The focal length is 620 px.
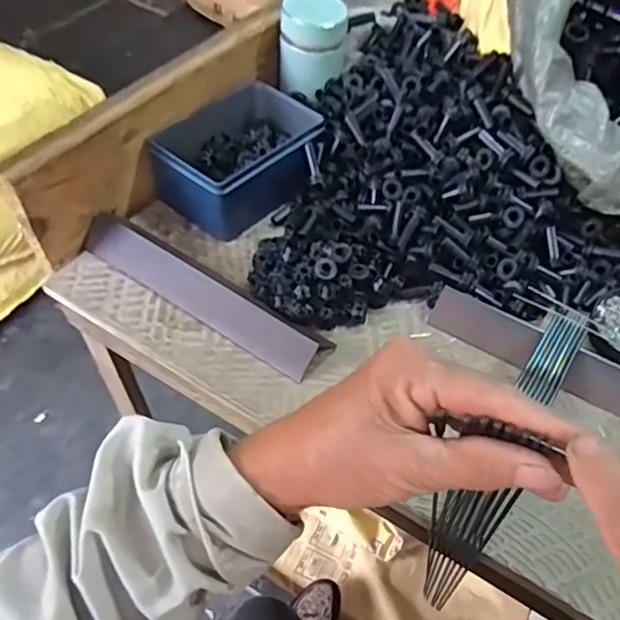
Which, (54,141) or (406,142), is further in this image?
(406,142)

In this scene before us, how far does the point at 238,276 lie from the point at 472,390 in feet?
1.261

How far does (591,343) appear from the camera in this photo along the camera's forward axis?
53.1 centimetres

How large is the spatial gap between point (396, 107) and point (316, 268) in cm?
19.9

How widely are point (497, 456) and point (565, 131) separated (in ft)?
1.444

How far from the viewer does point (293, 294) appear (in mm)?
530

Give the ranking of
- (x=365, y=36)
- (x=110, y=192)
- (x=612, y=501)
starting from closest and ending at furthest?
(x=612, y=501)
(x=110, y=192)
(x=365, y=36)

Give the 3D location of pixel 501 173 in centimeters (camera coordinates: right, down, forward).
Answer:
(17.8, -12.1, 58.9)

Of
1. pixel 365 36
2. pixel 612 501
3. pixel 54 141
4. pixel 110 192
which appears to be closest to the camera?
pixel 612 501

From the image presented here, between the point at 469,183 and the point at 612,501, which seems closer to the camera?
the point at 612,501

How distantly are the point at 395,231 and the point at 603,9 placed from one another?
1.110 ft

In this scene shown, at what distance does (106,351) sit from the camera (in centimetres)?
64.0

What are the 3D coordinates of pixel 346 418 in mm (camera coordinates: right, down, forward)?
(14, 42, 232)

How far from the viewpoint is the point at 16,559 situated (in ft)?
0.839

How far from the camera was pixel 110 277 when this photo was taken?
1.891 feet

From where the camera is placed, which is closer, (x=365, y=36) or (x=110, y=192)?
(x=110, y=192)

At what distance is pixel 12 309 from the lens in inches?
65.73

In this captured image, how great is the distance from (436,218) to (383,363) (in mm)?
365

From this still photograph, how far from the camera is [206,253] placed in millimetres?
606

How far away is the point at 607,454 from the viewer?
19.6 cm

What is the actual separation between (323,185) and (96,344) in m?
0.275

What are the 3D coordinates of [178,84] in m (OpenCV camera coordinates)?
(-0.116, -0.197, 0.621)

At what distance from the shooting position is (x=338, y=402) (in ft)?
0.779
